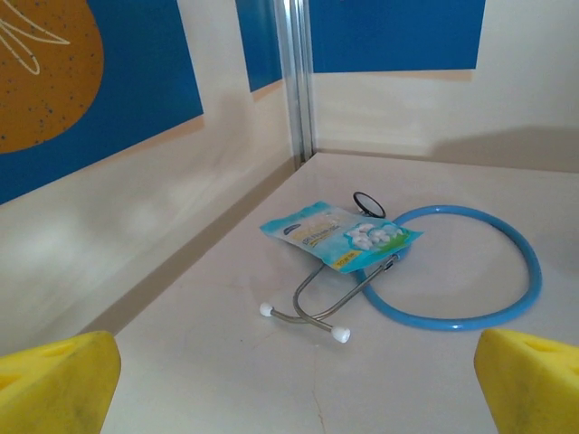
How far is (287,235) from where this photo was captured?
395mm

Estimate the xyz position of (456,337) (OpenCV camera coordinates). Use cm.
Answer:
(12.7, 9.2, 26.9)

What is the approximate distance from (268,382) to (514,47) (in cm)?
50.5

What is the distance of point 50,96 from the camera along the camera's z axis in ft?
0.918

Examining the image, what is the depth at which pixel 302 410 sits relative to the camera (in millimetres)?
234

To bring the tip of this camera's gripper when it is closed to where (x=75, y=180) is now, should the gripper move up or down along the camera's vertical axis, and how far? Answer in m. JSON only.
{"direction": "up", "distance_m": 0.067}

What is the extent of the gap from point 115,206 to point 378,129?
428mm

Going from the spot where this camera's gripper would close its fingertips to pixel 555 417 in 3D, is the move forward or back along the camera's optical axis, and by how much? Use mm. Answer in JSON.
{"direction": "back", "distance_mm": 27}

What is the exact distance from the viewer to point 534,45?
0.450 metres

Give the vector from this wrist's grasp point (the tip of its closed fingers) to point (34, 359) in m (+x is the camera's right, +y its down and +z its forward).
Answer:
(-0.056, -0.004, -0.018)

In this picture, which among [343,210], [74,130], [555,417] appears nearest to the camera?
[555,417]

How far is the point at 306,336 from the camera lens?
11.27 inches

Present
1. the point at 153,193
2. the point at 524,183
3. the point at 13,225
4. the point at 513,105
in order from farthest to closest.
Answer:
1. the point at 513,105
2. the point at 524,183
3. the point at 153,193
4. the point at 13,225

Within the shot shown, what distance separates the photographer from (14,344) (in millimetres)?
287

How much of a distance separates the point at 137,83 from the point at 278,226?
0.213 m

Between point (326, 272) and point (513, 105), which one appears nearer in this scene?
point (326, 272)

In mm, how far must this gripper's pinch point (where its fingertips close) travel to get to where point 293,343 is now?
200

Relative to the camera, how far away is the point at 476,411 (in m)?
0.219

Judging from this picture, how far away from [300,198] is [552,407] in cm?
43.2

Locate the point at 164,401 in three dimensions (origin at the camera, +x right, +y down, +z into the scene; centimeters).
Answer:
(-9.0, 13.2, 25.1)

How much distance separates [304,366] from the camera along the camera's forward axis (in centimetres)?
26.2

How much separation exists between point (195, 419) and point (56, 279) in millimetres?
178

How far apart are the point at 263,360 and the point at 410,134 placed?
44.7 cm

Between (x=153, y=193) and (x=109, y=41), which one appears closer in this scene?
(x=109, y=41)

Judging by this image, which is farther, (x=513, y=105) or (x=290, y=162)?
(x=290, y=162)

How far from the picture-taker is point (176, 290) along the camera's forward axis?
0.355 meters

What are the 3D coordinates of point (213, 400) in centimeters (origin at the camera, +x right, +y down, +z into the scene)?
(-5.3, 12.9, 24.8)
